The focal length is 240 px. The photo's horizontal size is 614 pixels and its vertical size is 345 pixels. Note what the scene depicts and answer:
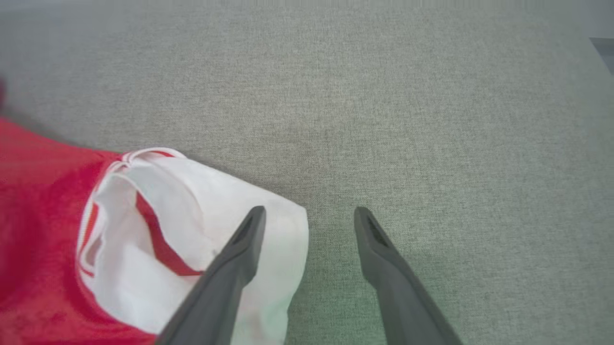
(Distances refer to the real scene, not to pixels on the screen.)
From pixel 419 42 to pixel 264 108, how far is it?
142 millimetres

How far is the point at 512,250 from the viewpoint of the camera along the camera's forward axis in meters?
0.14

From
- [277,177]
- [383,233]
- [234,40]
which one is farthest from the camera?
[234,40]

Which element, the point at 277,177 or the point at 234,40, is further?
the point at 234,40

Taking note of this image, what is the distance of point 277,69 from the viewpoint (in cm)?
18.2

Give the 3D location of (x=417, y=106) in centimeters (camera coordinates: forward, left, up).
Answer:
(17.0, -7.9, 4.8)

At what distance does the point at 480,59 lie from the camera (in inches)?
7.49

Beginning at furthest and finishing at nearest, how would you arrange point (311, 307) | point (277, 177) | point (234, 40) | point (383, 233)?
point (234, 40)
point (277, 177)
point (311, 307)
point (383, 233)

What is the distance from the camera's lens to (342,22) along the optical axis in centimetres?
20.4

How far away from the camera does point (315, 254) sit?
0.448ft

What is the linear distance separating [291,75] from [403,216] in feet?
0.42

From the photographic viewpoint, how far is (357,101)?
171 mm

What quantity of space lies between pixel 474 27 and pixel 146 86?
280mm

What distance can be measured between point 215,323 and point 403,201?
0.12 m

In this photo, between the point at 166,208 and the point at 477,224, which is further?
the point at 477,224

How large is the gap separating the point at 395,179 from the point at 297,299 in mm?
91

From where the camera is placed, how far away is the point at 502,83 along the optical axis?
0.594 ft

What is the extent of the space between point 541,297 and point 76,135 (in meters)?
0.32

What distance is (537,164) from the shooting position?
15.6 centimetres

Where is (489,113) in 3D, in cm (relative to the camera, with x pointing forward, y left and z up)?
(17.0, -13.2, 4.3)

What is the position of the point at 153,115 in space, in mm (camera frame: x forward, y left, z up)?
(167, 109, 41)

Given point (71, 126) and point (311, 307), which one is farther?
point (71, 126)

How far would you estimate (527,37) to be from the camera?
0.20 m
